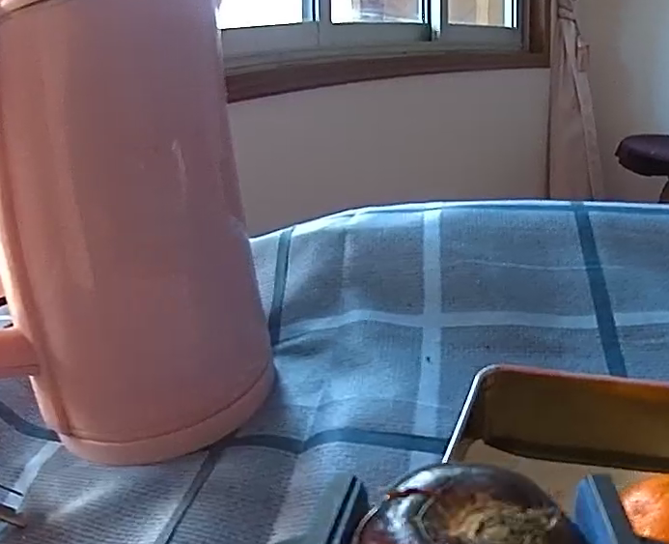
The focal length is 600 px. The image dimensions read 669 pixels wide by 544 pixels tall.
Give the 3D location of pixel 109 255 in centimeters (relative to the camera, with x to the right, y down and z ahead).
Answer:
(-10.2, -0.9, 25.4)

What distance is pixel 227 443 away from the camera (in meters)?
0.277

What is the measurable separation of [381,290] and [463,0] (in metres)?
1.864

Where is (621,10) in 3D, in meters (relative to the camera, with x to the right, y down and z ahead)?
(1.156, -1.174, 2.152)

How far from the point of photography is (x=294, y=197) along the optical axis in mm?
1346

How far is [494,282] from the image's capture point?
1.147 ft

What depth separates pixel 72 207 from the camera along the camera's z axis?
0.795ft

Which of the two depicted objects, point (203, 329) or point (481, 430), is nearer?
point (481, 430)

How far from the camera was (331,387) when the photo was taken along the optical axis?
1.017 ft

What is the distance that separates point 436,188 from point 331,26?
2.055 ft

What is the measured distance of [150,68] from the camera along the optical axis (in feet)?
0.793

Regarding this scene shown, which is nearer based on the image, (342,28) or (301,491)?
(301,491)

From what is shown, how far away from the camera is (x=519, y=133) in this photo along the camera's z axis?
210.7 cm

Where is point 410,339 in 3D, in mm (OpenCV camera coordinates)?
(43, 39, 334)

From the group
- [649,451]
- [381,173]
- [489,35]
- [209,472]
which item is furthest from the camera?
[489,35]

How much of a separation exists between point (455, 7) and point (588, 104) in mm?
728

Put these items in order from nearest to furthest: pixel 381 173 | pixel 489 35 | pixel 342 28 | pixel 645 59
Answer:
pixel 342 28 → pixel 381 173 → pixel 489 35 → pixel 645 59

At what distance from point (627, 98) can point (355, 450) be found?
8.208 feet

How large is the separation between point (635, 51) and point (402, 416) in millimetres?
2477

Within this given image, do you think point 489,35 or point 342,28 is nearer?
point 342,28

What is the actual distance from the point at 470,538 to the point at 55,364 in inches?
9.21

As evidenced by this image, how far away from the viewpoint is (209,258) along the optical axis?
11.28 inches

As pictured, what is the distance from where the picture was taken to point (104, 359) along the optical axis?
0.261 meters
